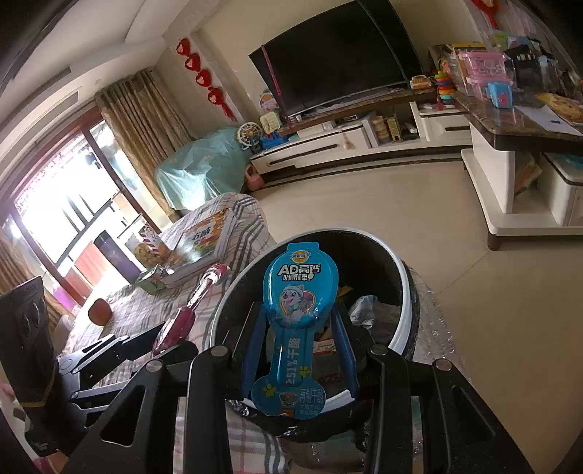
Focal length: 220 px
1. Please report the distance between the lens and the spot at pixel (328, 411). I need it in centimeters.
12.2 cm, roughly.
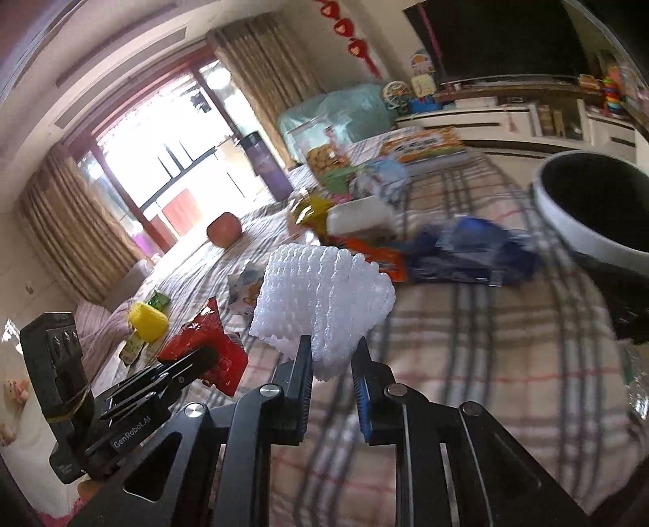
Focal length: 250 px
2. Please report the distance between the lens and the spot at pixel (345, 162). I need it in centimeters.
50.6 cm, roughly.
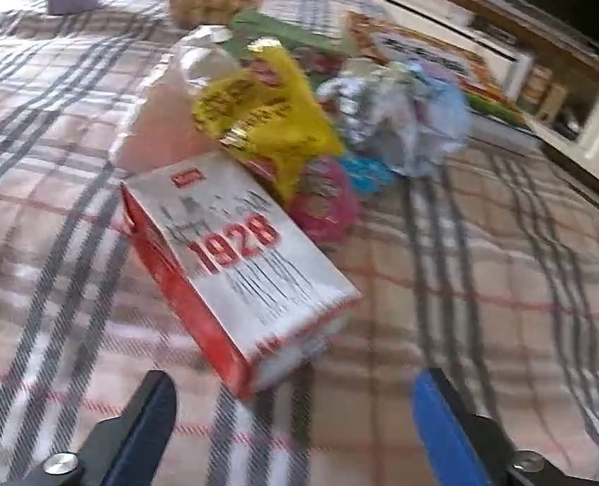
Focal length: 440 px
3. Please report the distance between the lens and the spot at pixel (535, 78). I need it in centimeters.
139.2 cm, roughly.
